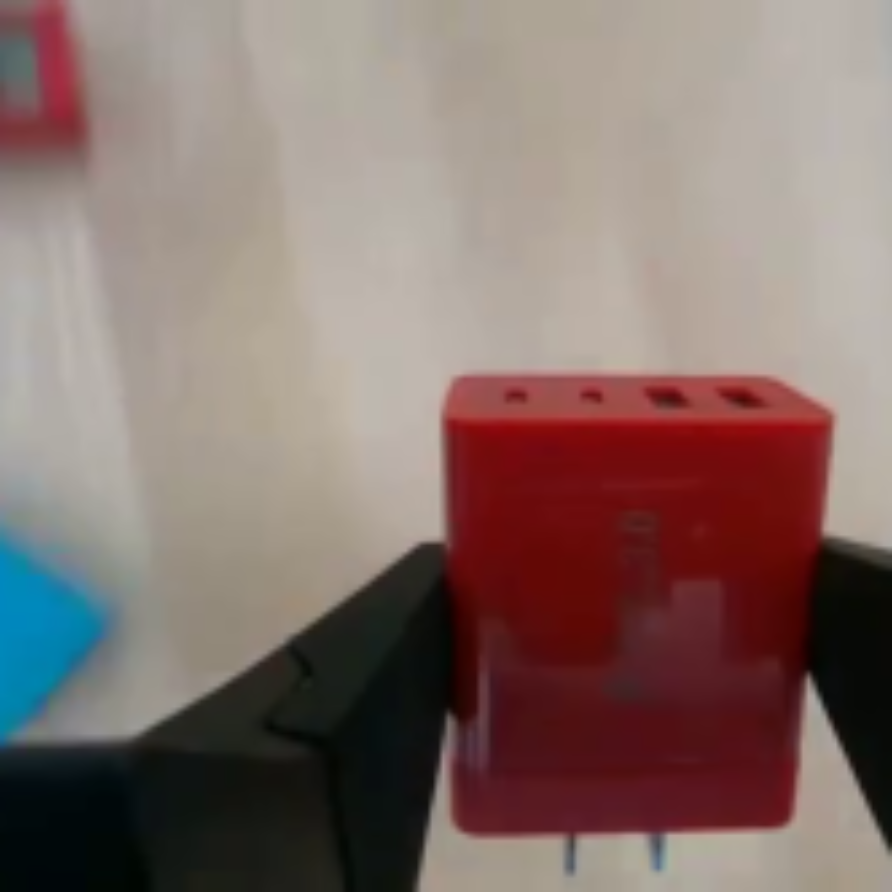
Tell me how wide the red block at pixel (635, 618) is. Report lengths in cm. 4.1 cm.
